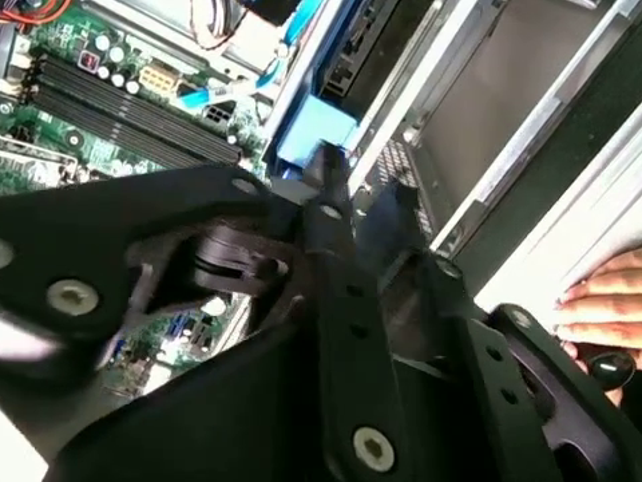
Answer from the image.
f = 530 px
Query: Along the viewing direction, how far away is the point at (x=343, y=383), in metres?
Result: 0.071
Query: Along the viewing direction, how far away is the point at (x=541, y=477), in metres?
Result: 0.071
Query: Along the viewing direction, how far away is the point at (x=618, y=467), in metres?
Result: 0.087
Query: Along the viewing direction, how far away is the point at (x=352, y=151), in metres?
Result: 0.207
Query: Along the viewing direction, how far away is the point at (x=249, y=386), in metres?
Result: 0.075
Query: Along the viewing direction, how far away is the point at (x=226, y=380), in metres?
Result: 0.074
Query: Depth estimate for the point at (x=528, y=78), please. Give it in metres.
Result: 0.238
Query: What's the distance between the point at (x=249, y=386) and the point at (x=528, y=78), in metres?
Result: 0.216
